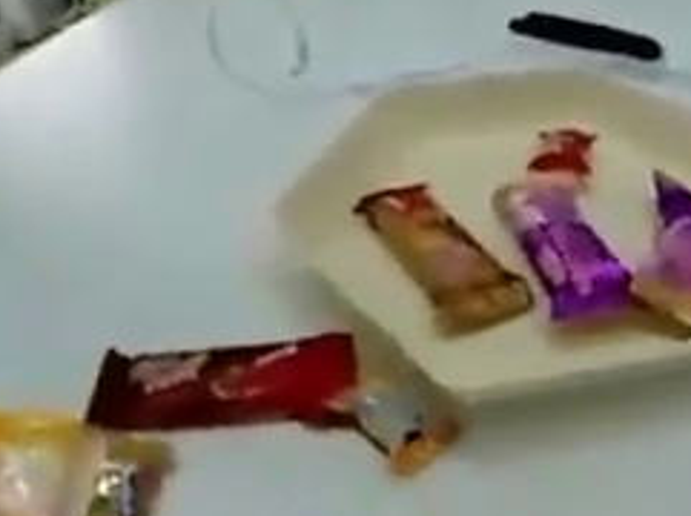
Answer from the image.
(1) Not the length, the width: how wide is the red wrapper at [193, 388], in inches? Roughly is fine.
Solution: I'd estimate 1 inch.
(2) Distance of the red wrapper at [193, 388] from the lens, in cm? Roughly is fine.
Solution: Estimated at 21 centimeters.
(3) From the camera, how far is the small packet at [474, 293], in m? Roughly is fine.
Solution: I'd say 0.21 meters.
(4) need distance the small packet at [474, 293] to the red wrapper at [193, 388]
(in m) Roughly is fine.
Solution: Roughly 0.10 meters in a straight line.
